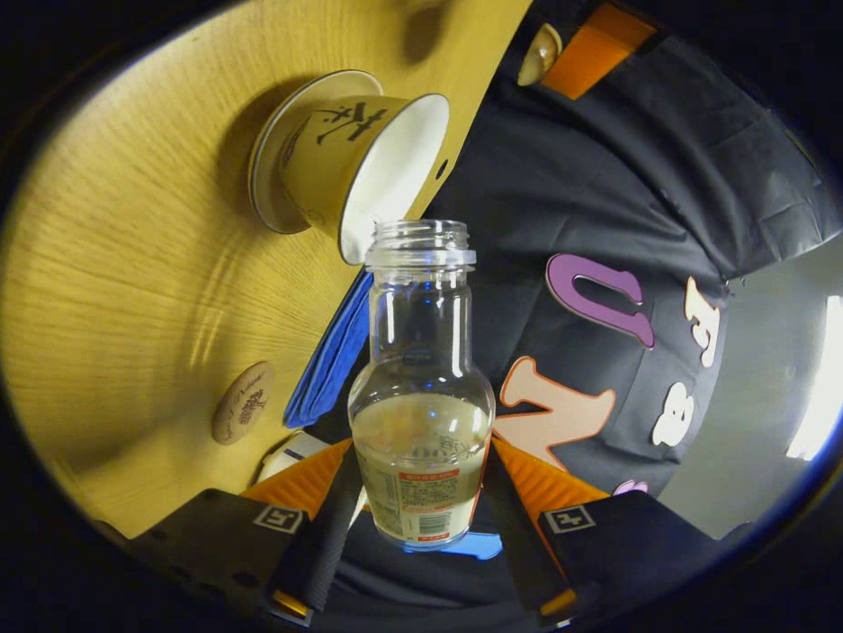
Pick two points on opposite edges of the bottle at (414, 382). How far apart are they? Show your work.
Real size ≈ 5.2 cm
Edge pixels: (359, 375), (493, 393)
Apparent size = √((493 − 359)² + (393 − 375)²) = 135 px
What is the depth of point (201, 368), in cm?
14.3
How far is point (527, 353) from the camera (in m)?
0.61
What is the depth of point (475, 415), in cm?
9.7
